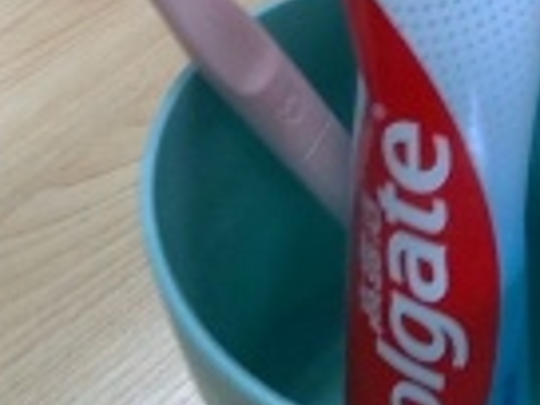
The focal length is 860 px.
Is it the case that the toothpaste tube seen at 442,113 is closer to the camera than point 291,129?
Yes.
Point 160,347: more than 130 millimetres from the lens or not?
Yes.
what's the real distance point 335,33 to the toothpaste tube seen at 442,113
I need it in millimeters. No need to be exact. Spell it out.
Forty-seven millimetres.
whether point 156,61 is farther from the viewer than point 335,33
Yes.
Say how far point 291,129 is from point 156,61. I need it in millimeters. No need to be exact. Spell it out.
One hundred forty-four millimetres.
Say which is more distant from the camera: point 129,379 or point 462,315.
Point 129,379.
